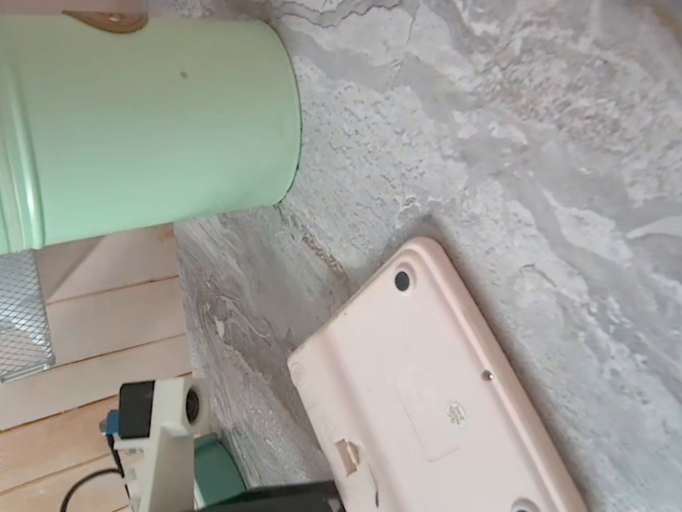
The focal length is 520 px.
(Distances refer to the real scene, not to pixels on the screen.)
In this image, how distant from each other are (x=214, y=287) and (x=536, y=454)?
338 mm

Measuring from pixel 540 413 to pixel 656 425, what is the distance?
4.2cm

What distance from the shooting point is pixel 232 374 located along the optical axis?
47.1cm

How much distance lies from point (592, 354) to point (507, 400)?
36 millimetres

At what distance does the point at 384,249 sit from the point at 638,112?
0.129m

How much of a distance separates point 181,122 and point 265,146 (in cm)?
4.7

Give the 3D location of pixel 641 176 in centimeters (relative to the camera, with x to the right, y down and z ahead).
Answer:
(8.5, -2.1, 14.9)

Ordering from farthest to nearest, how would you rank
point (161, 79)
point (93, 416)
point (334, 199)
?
point (93, 416), point (334, 199), point (161, 79)

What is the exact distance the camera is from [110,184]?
0.244 meters

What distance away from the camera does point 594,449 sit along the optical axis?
0.586 ft

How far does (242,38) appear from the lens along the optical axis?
27.5 cm

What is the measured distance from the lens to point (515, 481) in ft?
0.636

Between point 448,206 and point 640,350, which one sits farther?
point 448,206

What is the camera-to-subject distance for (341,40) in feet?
0.821

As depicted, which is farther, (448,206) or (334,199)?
(334,199)

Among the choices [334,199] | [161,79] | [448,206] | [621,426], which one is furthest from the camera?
[334,199]

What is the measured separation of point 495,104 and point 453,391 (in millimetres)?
105

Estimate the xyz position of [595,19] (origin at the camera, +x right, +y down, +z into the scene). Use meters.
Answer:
(0.073, -0.063, 0.151)

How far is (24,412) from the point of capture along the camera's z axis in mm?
555

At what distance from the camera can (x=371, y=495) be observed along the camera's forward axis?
0.852 feet

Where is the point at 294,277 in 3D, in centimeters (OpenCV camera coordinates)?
(-3.1, 1.3, 33.7)

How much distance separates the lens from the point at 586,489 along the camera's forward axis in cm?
18.4

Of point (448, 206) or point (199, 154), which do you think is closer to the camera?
point (448, 206)
